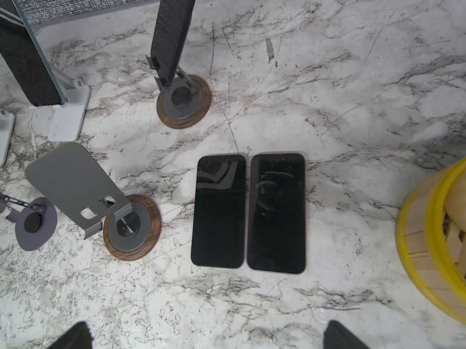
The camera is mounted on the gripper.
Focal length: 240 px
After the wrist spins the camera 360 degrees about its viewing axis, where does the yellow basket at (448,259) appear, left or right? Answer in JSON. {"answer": "right"}
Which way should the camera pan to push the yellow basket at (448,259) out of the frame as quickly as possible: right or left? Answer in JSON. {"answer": "left"}
